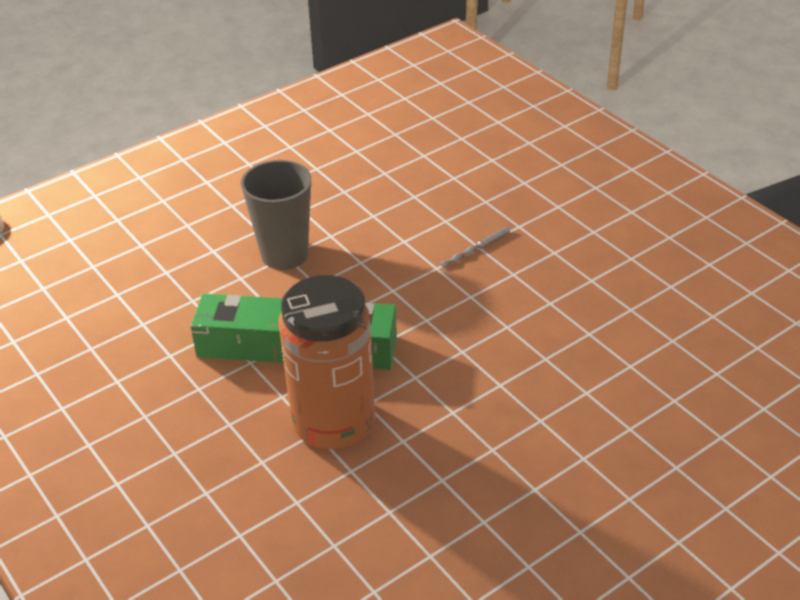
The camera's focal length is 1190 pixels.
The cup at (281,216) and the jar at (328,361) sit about 10.0 in from each other.
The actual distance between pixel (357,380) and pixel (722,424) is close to 13.1 in.
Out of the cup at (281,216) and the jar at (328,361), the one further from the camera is the cup.
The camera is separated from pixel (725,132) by 115.4 in.
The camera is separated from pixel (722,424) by 42.1 in.
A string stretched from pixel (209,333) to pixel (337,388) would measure 7.2 in.
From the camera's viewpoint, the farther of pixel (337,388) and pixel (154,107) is pixel (154,107).
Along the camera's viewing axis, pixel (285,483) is 40.6 in out.
